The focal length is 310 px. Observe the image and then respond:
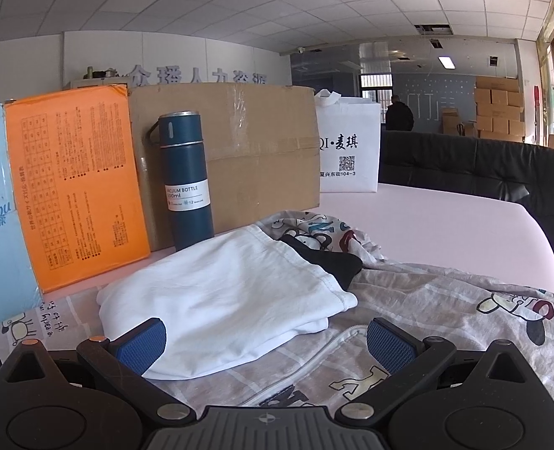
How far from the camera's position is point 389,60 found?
17.768ft

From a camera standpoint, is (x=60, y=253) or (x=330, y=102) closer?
(x=60, y=253)

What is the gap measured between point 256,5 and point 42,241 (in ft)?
13.394

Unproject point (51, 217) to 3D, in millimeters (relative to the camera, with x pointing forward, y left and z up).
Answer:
(361, 318, 16)

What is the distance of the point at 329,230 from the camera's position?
0.409 metres

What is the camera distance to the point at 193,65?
14.188 feet

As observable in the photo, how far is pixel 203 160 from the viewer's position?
44.6 centimetres

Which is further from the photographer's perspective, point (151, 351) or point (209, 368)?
point (209, 368)

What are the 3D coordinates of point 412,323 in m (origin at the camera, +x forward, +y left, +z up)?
(0.227, -0.110, -0.078)

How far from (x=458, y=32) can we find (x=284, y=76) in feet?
11.682

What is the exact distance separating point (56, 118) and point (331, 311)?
42.8 cm

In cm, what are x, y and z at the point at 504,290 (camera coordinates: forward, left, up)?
(24.8, -22.9, -6.1)

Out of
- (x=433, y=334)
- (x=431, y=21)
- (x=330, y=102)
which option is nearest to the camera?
(x=433, y=334)

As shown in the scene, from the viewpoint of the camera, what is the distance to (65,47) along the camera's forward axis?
2.785 m

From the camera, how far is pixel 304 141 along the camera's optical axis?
0.664 m

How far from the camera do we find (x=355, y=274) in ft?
1.038

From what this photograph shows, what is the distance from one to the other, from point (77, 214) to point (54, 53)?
4.020 m

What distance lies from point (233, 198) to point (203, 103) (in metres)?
0.184

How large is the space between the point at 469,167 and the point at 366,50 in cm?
487.8

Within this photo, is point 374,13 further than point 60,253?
Yes

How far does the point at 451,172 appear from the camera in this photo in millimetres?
1533

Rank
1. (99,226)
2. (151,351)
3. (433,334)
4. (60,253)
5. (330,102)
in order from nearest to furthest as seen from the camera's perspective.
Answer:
1. (151,351)
2. (433,334)
3. (60,253)
4. (99,226)
5. (330,102)

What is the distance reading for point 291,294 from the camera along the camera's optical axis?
0.275m
